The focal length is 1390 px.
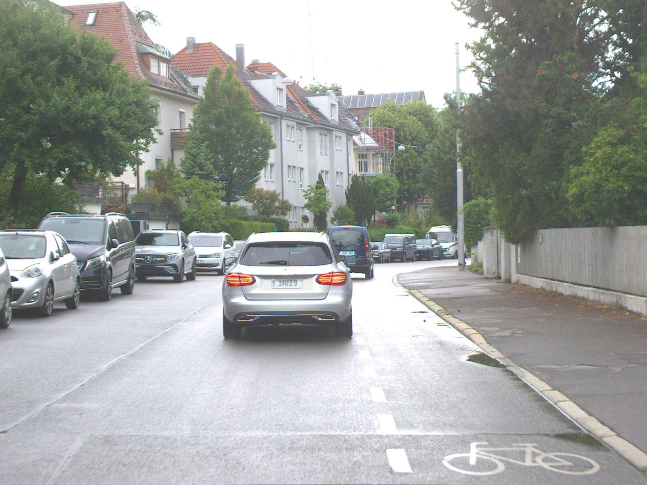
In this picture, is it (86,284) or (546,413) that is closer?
(546,413)

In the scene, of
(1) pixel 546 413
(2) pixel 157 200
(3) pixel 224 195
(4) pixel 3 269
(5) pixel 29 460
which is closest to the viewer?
(5) pixel 29 460

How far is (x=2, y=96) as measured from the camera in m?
42.8

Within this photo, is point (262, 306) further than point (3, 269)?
No

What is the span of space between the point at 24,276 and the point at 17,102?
20050mm

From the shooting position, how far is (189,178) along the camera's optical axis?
7586cm

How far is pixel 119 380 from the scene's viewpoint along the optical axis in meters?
14.4

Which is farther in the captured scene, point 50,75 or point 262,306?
point 50,75

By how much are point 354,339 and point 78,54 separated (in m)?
29.3

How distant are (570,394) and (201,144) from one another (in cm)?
6462

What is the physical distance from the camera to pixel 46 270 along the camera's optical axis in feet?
79.6

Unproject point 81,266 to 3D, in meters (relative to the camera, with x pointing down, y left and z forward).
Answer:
(0.45, 4.55, 26.09)

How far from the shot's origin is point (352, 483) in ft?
28.0

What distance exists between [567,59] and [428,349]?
8.93 meters

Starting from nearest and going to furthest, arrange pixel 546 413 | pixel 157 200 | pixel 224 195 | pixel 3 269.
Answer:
pixel 546 413 < pixel 3 269 < pixel 157 200 < pixel 224 195

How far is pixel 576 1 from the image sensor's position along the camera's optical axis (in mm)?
22634

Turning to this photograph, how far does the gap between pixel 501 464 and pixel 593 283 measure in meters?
15.6

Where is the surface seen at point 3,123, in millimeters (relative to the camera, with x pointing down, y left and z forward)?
(-3648, 9892, 42858)

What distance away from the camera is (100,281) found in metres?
29.4

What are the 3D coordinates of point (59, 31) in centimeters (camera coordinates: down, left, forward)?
(-662, 834, 4372)

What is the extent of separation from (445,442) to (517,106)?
55.2 feet

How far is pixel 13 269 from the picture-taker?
2113 cm

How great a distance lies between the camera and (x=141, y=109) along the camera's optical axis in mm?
45591
